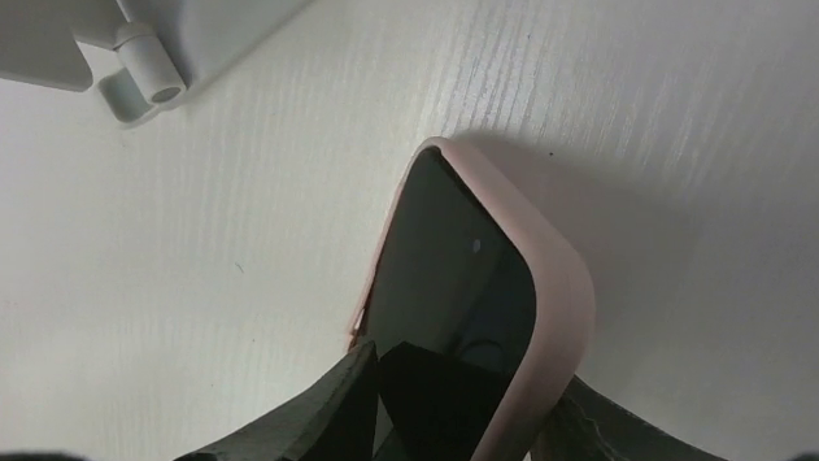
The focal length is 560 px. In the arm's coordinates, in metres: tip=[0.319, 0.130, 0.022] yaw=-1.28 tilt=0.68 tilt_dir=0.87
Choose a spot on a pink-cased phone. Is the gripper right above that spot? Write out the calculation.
Pink-cased phone: at (480, 317)
Spot straight below the gripper: (450, 355)
Error right in the picture: about 0.020 m
Error up in the picture: about 0.024 m
Picture right, in the arm's axes = (cos(yaw), sin(yaw)) = (cos(-1.28), sin(-1.28)) = (0.287, -0.958)
Picture up, in the arm's axes = (-sin(yaw), cos(yaw)) = (0.958, 0.287)
Move = error right * picture right + error up * picture up = 0.020 * (0.287, -0.958) + 0.024 * (0.958, 0.287) = (0.029, -0.012) m
Goal = tip + move = (0.319, 0.130) + (0.029, -0.012) = (0.348, 0.118) m
Length of the move = sqrt(0.029^2 + (-0.012)^2) = 0.031 m
Lined up (within 0.02 m)? 0.031 >= 0.02, so no
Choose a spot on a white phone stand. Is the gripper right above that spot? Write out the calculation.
White phone stand: at (65, 31)
Spot straight below the gripper: (450, 355)
Error right in the picture: about -0.093 m
Error up in the picture: about 0.081 m
Picture right, in the arm's axes = (cos(yaw), sin(yaw)) = (cos(-1.28), sin(-1.28)) = (0.287, -0.958)
Picture up, in the arm's axes = (-sin(yaw), cos(yaw)) = (0.958, 0.287)
Move = error right * picture right + error up * picture up = -0.093 * (0.287, -0.958) + 0.081 * (0.958, 0.287) = (0.051, 0.112) m
Goal = tip + move = (0.319, 0.130) + (0.051, 0.112) = (0.370, 0.242) m
Length of the move = sqrt(0.051^2 + 0.112^2) = 0.123 m
Lined up (within 0.02 m)? 0.123 >= 0.02, so no
